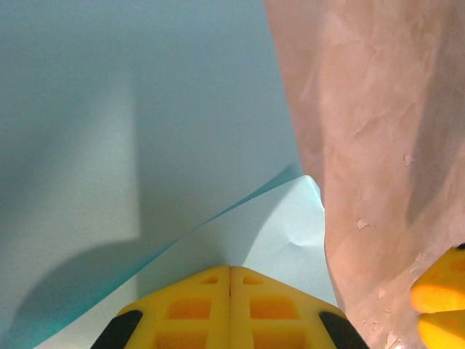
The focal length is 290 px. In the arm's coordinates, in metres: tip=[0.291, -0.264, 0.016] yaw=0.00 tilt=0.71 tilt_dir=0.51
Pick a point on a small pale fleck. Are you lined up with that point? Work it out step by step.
Small pale fleck: pixel (362, 225)
Going straight down, the gripper lands at: (226, 278)
Error right in the image ≈ 0.081 m
Error up in the image ≈ 0.005 m
Image right, in the arm's axes = (cos(yaw), sin(yaw)) = (cos(0.00), sin(0.00)) = (1.000, 0.000)
Image up, in the arm's axes = (-sin(yaw), cos(yaw)) = (0.000, 1.000)
Move = error right × image right + error up × image up = 0.081 × (1.000, 0.000) + 0.005 × (0.000, 1.000) = (0.081, 0.005) m
New position = tip + move = (0.291, -0.264) + (0.081, 0.005) = (0.372, -0.259) m
Length of the move = √(0.081² + 0.005²) = 0.081 m
Lined up (within 0.02 m)? 0.081 ≥ 0.02, so no
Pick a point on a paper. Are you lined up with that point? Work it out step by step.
Paper: pixel (272, 235)
Going straight down, the gripper lands at: (226, 278)
Error right in the image ≈ 0.020 m
Error up in the image ≈ 0.011 m
Image right, in the arm's axes = (cos(yaw), sin(yaw)) = (cos(0.00), sin(0.00)) = (1.000, 0.000)
Image up, in the arm's axes = (-sin(yaw), cos(yaw)) = (0.000, 1.000)
Move = error right × image right + error up × image up = 0.020 × (1.000, 0.000) + 0.011 × (0.000, 1.000) = (0.020, 0.011) m
New position = tip + move = (0.291, -0.264) + (0.020, 0.011) = (0.311, -0.253) m
Length of the move = √(0.020² + 0.011²) = 0.023 m
Lined up (within 0.02 m)? 0.023 ≥ 0.02, so no
